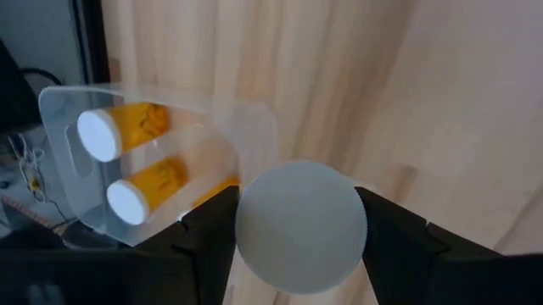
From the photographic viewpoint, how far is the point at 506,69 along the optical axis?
6.42 inches

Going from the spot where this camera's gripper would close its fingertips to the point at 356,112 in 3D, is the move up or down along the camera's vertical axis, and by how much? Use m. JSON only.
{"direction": "up", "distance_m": 0.052}

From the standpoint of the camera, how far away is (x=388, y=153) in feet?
0.689

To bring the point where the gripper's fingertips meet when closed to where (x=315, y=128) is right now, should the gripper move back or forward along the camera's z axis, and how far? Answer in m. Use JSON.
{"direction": "forward", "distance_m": 0.116}

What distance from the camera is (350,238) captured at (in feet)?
0.284

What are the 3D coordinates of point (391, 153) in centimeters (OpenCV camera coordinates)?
(9.0, -0.1, 20.9)

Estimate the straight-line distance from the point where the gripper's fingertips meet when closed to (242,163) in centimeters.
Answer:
16.4

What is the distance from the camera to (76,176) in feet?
0.887

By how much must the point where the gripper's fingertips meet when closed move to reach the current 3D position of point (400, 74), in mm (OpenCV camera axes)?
(76, -74, 77)

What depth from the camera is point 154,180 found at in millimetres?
267

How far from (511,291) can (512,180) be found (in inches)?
7.44

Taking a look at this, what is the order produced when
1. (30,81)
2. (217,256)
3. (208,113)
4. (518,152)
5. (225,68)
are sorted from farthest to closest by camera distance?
(30,81) → (208,113) → (225,68) → (518,152) → (217,256)

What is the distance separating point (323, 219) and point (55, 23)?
0.340 metres

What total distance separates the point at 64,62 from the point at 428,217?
0.383 metres

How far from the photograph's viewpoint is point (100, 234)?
385 mm

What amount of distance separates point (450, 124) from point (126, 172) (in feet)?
1.141

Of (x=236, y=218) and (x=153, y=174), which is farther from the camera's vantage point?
(x=153, y=174)

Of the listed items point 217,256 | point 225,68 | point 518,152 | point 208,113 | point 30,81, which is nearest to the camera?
point 217,256

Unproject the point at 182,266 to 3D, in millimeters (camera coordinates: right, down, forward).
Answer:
(-18, 22, 55)

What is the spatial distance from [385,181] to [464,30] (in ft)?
0.375

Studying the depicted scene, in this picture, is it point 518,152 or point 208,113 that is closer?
point 518,152

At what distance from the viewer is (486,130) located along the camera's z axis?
0.179 meters

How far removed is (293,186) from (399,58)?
0.469 feet

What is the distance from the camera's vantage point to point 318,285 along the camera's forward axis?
8.6cm

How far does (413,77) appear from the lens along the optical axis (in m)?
0.184

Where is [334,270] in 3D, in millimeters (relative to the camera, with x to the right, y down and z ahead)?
(19, 36, 86)

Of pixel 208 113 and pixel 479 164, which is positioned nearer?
pixel 479 164
